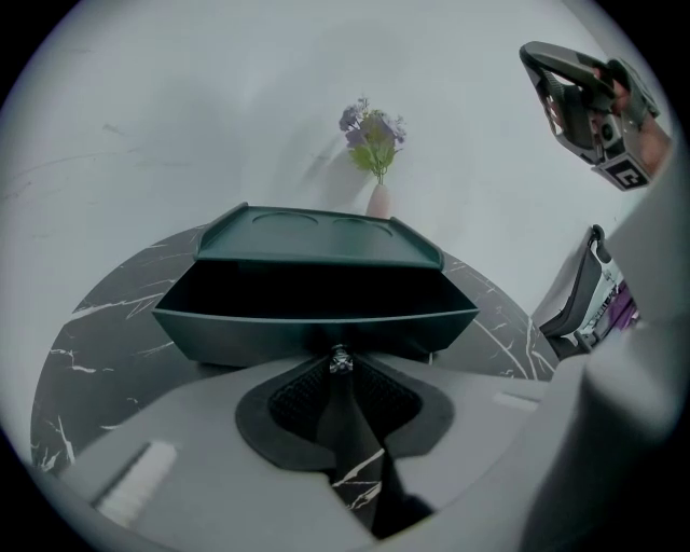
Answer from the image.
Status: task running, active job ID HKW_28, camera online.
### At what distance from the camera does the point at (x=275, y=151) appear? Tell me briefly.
Depth: 0.396 m.

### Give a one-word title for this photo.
Container

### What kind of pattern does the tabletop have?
The dark tabletop has white, marble-like veins running across it.

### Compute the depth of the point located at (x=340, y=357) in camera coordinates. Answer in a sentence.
The point located at (x=340, y=357) sits about 0.103 m away.

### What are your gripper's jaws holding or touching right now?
Apparently the front of the dark green box

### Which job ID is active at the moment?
HKW_28

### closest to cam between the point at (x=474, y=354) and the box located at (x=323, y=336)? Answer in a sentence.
The box located at (x=323, y=336) is closer.

